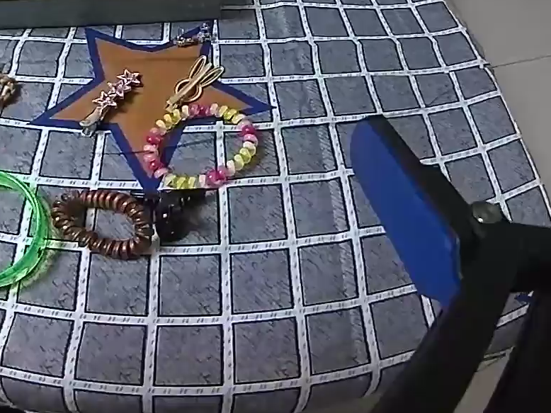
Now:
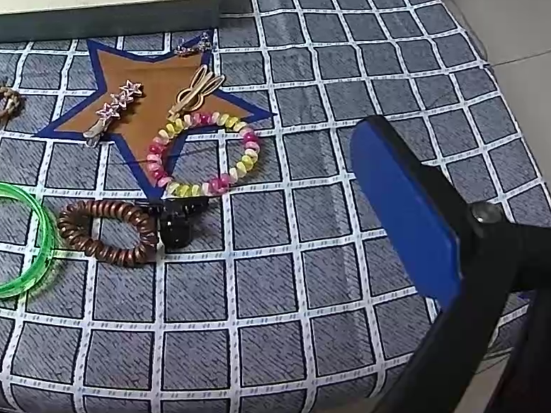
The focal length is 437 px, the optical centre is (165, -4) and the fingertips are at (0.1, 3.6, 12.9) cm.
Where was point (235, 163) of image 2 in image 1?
[233, 155]
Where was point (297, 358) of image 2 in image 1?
[291, 355]
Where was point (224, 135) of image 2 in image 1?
[222, 127]
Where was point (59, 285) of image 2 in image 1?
[52, 275]
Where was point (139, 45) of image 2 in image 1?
[138, 34]
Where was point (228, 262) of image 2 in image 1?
[223, 256]
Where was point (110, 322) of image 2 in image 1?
[102, 315]
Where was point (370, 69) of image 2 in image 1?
[371, 65]
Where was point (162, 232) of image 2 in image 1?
[157, 223]
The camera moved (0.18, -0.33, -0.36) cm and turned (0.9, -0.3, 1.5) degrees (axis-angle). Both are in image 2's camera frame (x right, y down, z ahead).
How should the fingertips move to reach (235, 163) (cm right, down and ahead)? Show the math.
Match in image 1: (233, 155)
Lens distortion: too large to triangulate
Depth by eye ≈ 26.7 cm
Right of the camera ≈ 4.6 cm
Down from the camera ≈ 10.9 cm
Offset = (right, down, depth) - fingertips = (4.6, 10.9, 26.7) - (0.1, 3.6, 12.9) = (4.5, 7.3, 13.8) cm
Between the fingers? no
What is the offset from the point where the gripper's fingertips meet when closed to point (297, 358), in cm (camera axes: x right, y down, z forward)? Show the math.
Match in image 1: (291, 355)
Lens distortion: too large to triangulate
Depth by eye ≈ 16.1 cm
Right of the camera ≈ 6.9 cm
Down from the camera ≈ 18.8 cm
Offset = (right, down, depth) - fingertips = (6.9, 18.8, 16.1) - (0.1, 3.6, 12.9) = (6.8, 15.2, 3.2) cm
Between the fingers? no
